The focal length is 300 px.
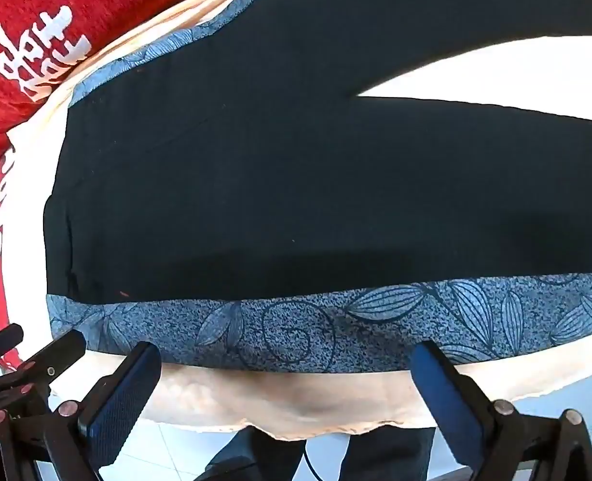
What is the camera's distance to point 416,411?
199 mm

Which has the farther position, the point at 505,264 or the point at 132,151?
the point at 132,151

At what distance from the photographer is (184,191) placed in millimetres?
243

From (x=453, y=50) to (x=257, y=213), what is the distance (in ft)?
0.702

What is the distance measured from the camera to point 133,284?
247mm

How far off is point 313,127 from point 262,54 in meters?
0.102

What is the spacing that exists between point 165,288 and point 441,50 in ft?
1.021

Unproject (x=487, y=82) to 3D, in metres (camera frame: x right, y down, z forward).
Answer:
(0.152, -0.128, 0.175)

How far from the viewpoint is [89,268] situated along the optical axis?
0.834 ft

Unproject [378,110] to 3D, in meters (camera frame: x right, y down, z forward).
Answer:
(0.060, -0.094, 0.195)

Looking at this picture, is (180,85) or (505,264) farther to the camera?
(180,85)

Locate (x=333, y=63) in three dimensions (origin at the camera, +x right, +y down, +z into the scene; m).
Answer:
(0.032, -0.145, 0.212)

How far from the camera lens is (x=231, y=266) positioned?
0.746 ft

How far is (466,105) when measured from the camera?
0.164m

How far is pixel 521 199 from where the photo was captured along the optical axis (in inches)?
6.24

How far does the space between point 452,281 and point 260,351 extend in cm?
15.0

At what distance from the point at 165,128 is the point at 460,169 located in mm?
258

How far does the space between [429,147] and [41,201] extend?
494mm

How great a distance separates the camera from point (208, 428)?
0.265 meters

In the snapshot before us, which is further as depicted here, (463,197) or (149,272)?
(149,272)

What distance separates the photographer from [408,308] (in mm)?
184
